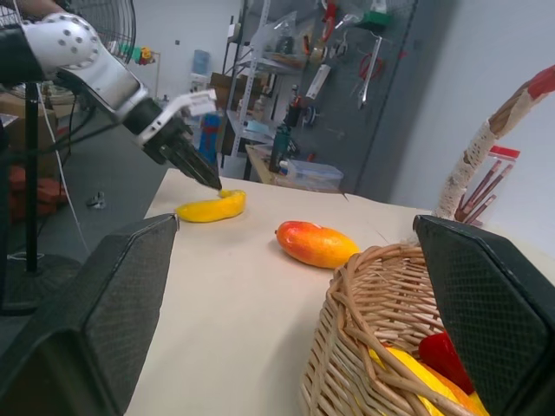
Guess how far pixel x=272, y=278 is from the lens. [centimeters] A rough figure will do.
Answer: Approximately 39 cm.
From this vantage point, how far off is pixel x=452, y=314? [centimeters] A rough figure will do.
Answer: It's about 8 cm away.
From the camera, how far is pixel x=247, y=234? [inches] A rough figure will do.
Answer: 19 in.
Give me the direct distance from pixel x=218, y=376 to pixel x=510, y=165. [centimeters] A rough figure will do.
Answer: Looks like 50 cm.
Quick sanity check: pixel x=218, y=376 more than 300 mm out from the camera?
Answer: no
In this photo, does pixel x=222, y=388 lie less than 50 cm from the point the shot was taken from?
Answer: yes
